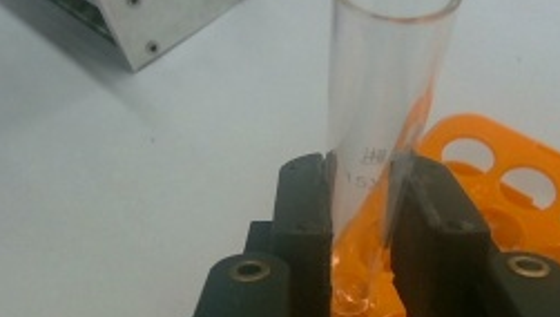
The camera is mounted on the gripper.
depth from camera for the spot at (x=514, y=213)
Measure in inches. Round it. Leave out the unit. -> 6
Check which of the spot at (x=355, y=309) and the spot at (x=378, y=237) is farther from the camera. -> spot at (x=355, y=309)
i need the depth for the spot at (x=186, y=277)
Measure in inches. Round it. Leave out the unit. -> 8
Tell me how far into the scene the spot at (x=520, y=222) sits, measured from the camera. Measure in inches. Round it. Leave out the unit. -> 6
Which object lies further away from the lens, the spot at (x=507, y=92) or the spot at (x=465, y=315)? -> spot at (x=507, y=92)
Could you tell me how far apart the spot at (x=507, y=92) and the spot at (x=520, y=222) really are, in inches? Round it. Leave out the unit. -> 5
